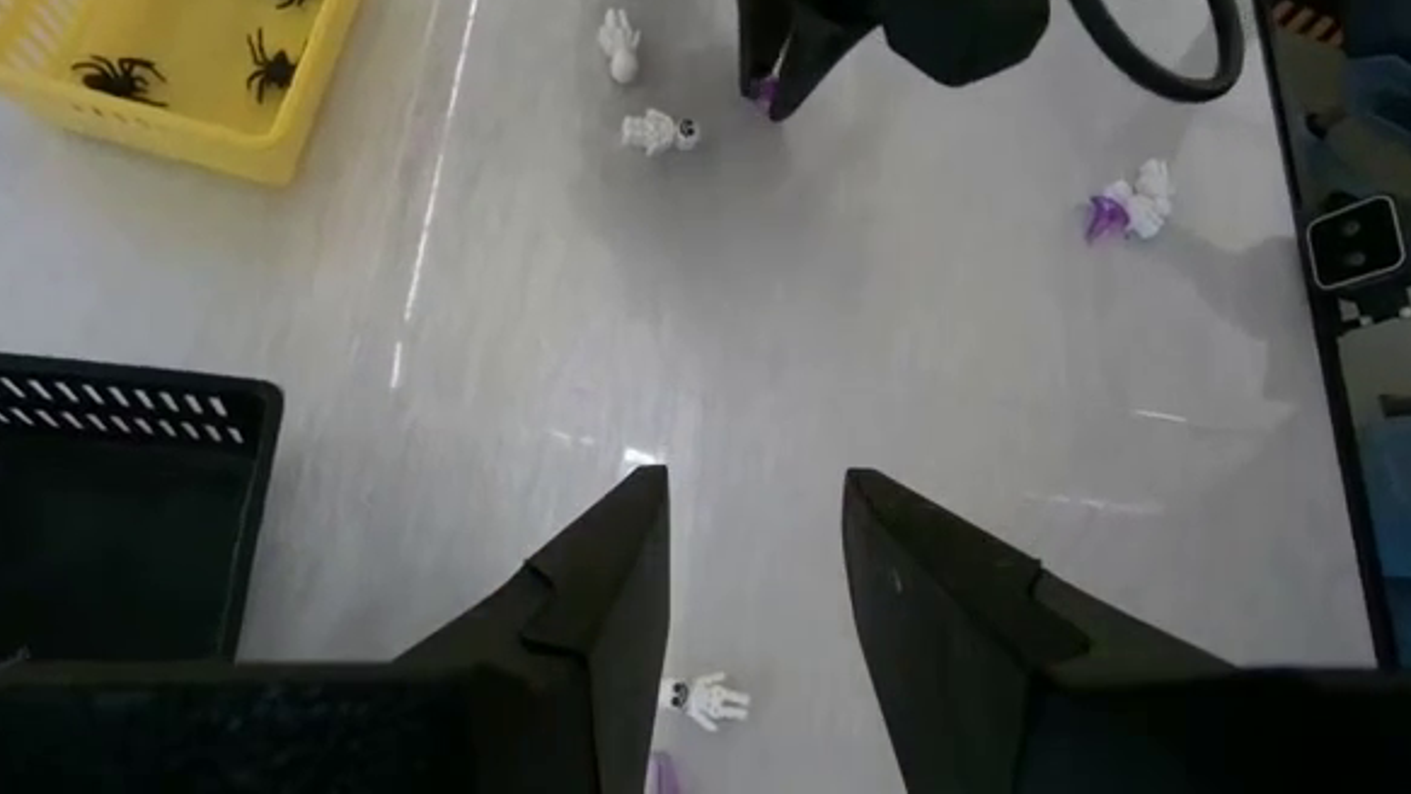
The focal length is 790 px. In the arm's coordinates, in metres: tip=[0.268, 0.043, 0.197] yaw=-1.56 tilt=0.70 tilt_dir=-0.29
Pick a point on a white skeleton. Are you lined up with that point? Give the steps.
White skeleton: at (615, 35)
Where the gripper would land if lowered vertically: (590, 580)
Offset right in the picture ≈ 0.002 m
Offset up in the picture ≈ 0.239 m
Picture right, in the arm's axes = (cos(yaw), sin(yaw)) = (cos(-1.56), sin(-1.56)) = (0.011, -1.000)
Picture up, in the arm's axes = (-sin(yaw), cos(yaw)) = (1.000, 0.011)
Move = offset right × picture right + offset up × picture up = 0.002 × (0.011, -1.000) + 0.239 × (1.000, 0.011) = (0.239, 0.001) m
Goal = tip + move = (0.268, 0.043) + (0.239, 0.001) = (0.507, 0.044) m
Length of the move = √(0.239² + 0.001²) = 0.239 m
Lined up (within 0.02 m)? 0.239 ≥ 0.02, so no
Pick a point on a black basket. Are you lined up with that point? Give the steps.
Black basket: at (88, 465)
Where the gripper would land if lowered vertically: (590, 580)
Offset right in the picture ≈ -0.170 m
Offset up in the picture ≈ 0.034 m
Picture right, in the arm's axes = (cos(yaw), sin(yaw)) = (cos(-1.56), sin(-1.56)) = (0.011, -1.000)
Picture up, in the arm's axes = (-sin(yaw), cos(yaw)) = (1.000, 0.011)
Move = offset right × picture right + offset up × picture up = -0.170 × (0.011, -1.000) + 0.034 × (1.000, 0.011) = (0.032, 0.170) m
Goal = tip + move = (0.268, 0.043) + (0.032, 0.170) = (0.300, 0.213) m
Length of the move = √(0.032² + 0.170²) = 0.173 m
Lined up (within 0.02 m)? 0.173 ≥ 0.02, so no
